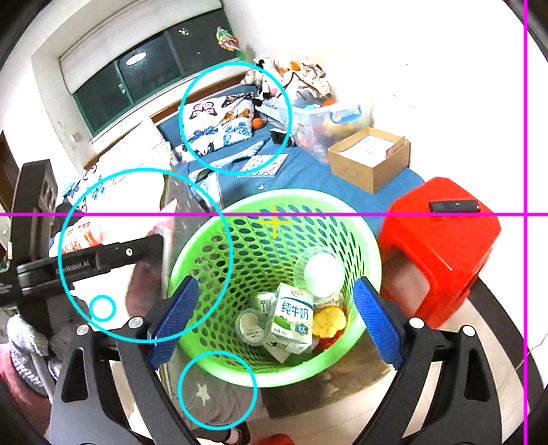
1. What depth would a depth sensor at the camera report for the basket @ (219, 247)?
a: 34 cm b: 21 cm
a
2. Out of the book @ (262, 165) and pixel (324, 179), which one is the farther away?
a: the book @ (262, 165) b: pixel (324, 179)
a
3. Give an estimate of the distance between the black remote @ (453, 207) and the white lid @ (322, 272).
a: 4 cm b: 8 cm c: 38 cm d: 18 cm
c
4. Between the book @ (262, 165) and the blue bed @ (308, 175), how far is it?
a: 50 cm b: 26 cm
b
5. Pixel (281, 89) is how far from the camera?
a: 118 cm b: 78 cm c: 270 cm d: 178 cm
a
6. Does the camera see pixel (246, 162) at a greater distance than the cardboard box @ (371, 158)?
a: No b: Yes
b
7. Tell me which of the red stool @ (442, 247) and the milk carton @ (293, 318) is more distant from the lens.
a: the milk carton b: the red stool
b
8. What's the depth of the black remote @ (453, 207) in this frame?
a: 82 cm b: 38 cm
b
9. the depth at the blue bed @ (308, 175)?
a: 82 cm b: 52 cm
a
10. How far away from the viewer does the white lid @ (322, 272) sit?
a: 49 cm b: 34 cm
b
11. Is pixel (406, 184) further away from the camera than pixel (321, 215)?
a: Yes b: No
a
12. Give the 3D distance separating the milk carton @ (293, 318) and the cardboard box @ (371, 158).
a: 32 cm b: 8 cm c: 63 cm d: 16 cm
c
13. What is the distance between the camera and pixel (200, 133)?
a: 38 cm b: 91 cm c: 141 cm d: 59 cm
c
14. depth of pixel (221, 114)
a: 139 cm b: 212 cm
a
